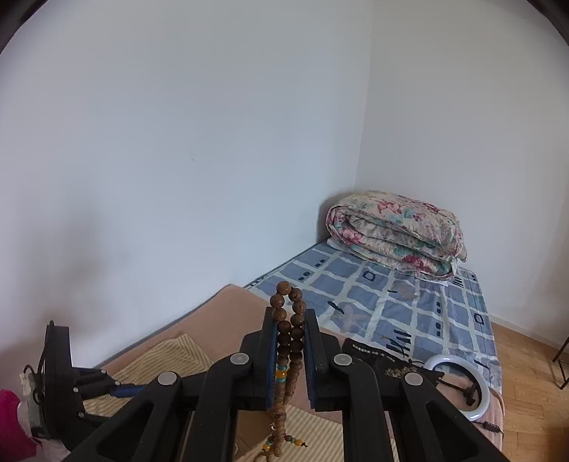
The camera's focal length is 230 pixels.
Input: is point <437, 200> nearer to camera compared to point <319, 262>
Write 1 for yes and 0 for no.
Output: 0
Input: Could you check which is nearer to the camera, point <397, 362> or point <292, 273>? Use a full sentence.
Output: Weighing point <397, 362> against point <292, 273> for camera distance, the nearer is point <397, 362>.
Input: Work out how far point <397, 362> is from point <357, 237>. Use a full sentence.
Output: Between point <397, 362> and point <357, 237>, the distance is 0.813 m.
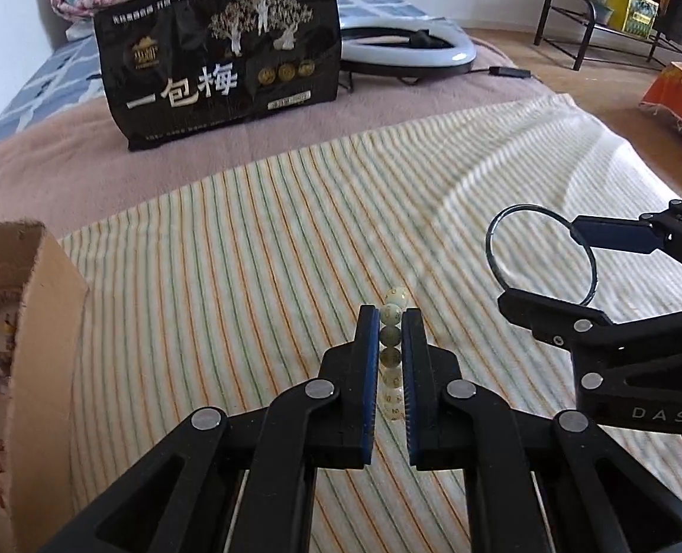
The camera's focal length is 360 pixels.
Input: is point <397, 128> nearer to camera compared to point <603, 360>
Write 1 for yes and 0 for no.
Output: 0
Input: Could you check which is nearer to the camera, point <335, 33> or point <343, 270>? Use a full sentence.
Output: Weighing point <335, 33> against point <343, 270> for camera distance, the nearer is point <343, 270>.
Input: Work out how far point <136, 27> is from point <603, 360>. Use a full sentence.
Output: Between point <136, 27> and point <603, 360>, the distance is 0.394 m.
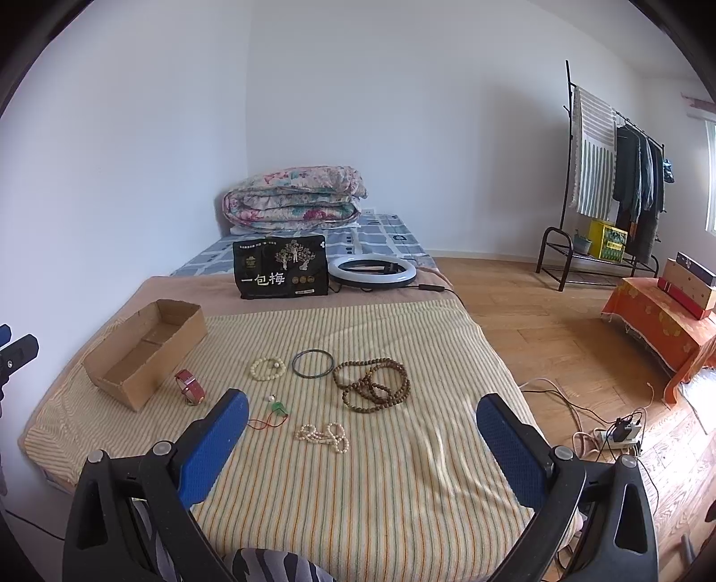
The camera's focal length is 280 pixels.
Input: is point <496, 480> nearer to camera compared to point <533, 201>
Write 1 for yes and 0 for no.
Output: 1
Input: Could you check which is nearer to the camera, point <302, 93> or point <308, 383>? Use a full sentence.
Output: Weighing point <302, 93> against point <308, 383> for camera distance, the nearer is point <308, 383>.
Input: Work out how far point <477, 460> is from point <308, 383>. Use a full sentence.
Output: Between point <477, 460> and point <308, 383>, the distance is 0.271 m.
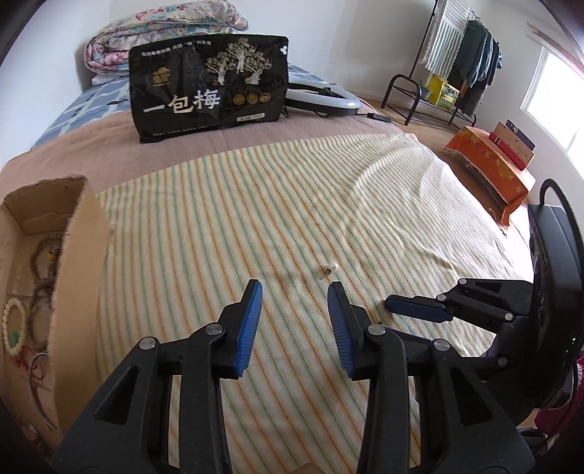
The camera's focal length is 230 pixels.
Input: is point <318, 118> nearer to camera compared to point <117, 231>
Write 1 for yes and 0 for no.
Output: 0
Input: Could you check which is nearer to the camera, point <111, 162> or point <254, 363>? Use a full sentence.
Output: Weighing point <111, 162> against point <254, 363> for camera distance, the nearer is point <254, 363>.
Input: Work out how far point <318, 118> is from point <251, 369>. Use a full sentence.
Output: Between point <318, 118> and point <251, 369>, the distance is 0.406 m.
